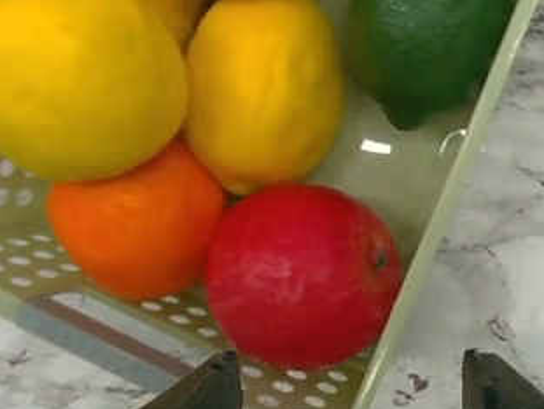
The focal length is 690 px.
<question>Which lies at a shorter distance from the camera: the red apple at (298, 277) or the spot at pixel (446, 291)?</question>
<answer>The red apple at (298, 277)</answer>
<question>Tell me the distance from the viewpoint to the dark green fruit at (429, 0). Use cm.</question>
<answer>24.3 centimeters</answer>
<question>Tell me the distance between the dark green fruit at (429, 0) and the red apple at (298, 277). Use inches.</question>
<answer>4.3 inches</answer>
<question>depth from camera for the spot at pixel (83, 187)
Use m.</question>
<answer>0.282 meters</answer>
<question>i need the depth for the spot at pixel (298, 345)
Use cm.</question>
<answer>25.8 centimeters</answer>
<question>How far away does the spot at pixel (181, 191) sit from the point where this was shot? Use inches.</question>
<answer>11.3 inches</answer>
